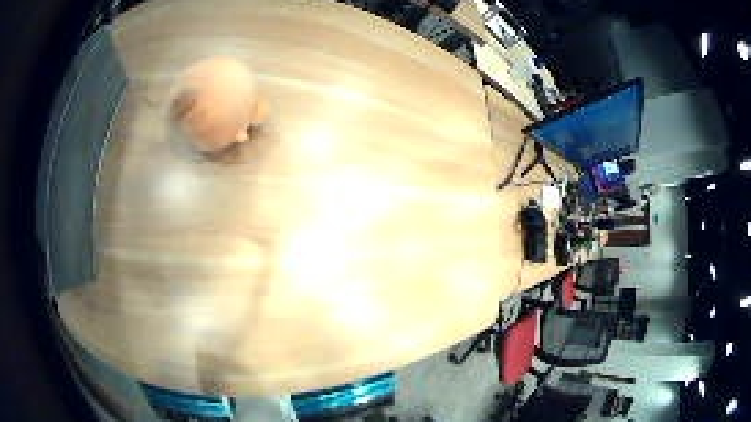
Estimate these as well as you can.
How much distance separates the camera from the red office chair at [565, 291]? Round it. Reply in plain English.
It's about 149 centimeters away.
